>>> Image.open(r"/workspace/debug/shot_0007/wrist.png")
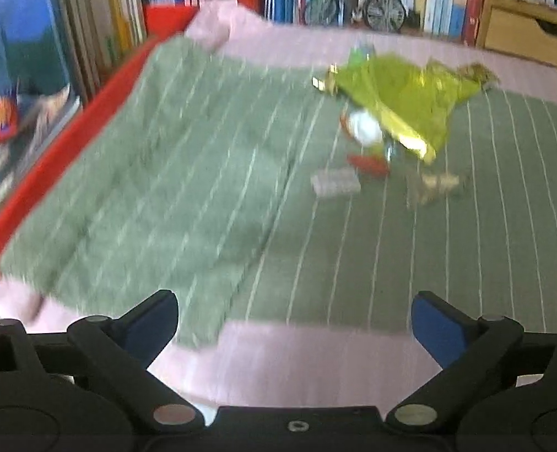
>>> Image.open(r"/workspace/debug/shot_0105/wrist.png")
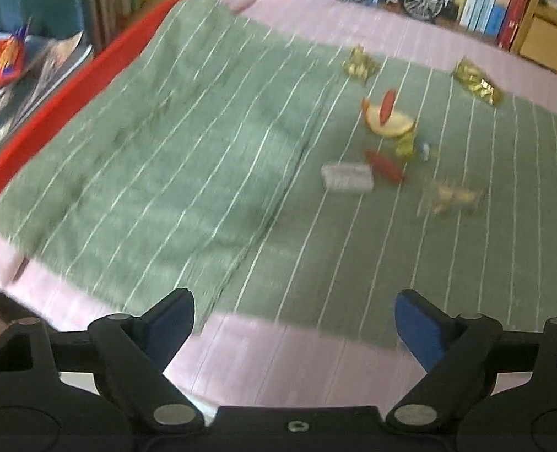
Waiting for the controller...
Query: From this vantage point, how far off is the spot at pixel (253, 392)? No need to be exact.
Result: About 10 inches from the camera.
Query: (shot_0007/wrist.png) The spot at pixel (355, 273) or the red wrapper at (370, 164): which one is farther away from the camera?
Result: The farther one is the red wrapper at (370, 164).
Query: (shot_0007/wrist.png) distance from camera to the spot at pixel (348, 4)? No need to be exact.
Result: It's about 24 inches away.
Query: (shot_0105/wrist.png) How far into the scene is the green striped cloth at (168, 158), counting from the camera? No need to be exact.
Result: About 14 inches.
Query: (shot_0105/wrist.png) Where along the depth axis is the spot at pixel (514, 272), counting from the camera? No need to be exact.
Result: Roughly 12 inches.
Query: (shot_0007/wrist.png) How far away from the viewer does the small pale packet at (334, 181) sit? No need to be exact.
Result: Close to 15 inches.
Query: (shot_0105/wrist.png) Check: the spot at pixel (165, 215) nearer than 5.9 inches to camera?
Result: No.
